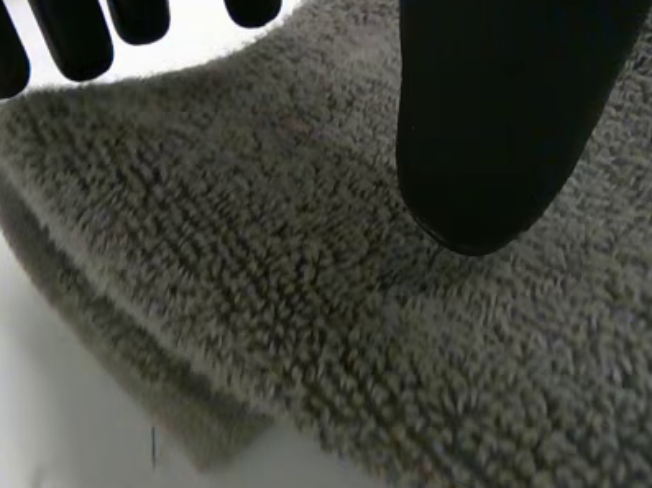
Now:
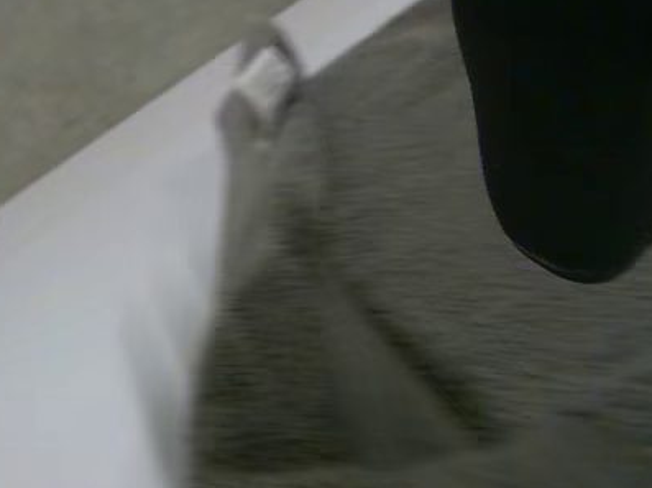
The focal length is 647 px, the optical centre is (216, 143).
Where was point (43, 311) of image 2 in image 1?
out of view
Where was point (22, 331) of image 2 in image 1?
out of view
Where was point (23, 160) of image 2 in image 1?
out of view
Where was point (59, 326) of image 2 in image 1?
out of view
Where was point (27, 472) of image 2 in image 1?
out of view
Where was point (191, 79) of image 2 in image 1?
out of view
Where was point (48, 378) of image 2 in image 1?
out of view
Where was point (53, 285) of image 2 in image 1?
out of view
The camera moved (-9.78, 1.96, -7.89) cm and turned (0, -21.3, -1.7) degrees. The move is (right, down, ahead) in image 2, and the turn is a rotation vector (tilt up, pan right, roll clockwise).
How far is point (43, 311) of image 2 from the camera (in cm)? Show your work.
In image 1: out of view, so can't triangulate
Depth ≈ 40.6 cm
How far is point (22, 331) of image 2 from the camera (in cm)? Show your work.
In image 1: out of view, so can't triangulate
Depth ≈ 39.6 cm
